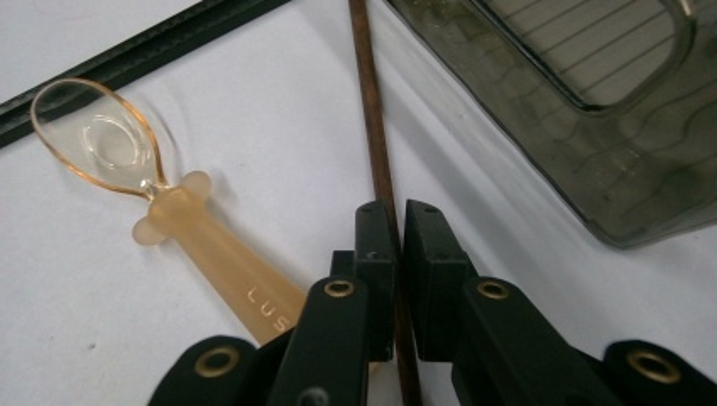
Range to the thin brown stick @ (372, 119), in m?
0.13 metres or so.

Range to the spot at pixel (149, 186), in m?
0.12 metres or so.

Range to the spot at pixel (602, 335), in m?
0.10 metres or so.

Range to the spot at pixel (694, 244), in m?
0.11 metres or so.

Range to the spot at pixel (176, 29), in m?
0.14 metres or so.

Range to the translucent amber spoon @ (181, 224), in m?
0.11 metres or so.

